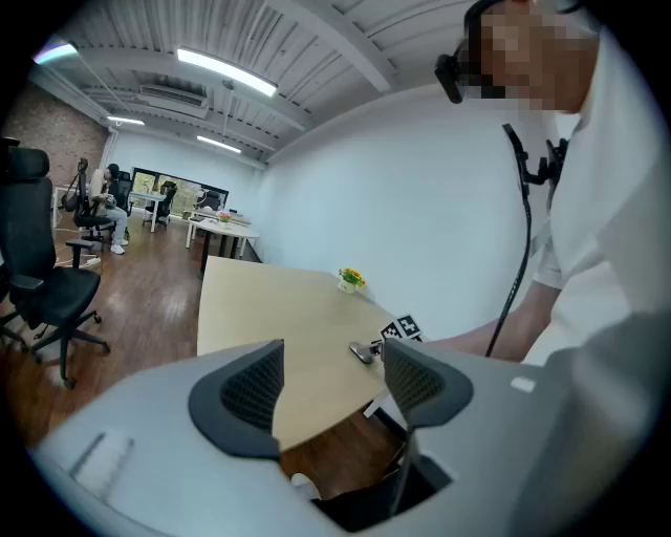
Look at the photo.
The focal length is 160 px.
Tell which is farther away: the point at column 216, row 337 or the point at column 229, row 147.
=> point at column 229, row 147
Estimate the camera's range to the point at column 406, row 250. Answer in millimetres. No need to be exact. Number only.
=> 1013
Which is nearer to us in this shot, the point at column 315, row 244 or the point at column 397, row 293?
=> point at column 397, row 293
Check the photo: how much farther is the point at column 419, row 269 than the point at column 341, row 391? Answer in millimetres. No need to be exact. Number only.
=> 580
